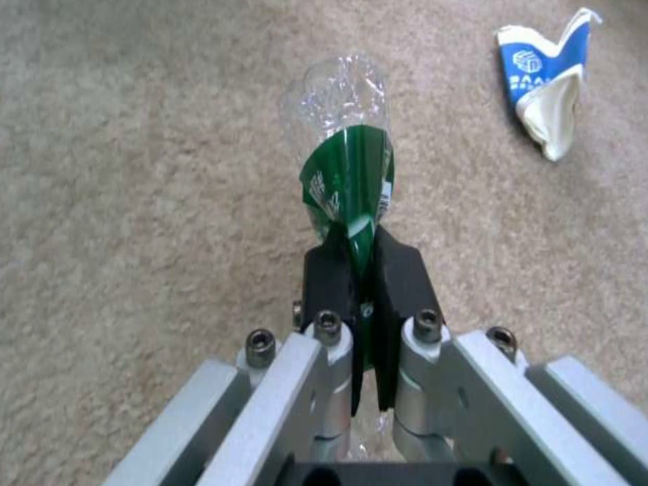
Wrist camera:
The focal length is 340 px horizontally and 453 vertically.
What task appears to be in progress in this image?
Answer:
The gripper appears to be picking up discarded litter from a carpeted floor.
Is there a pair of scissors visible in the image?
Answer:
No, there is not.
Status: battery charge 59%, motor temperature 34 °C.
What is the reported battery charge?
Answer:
The reported battery charge is 59%.
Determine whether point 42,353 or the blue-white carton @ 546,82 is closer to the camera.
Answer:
In this photo, of point 42,353 and the blue-white carton @ 546,82, the one closer to the camera is point 42,353.
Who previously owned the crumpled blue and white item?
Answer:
The photo does not show who owned that item, so I cannot tell.
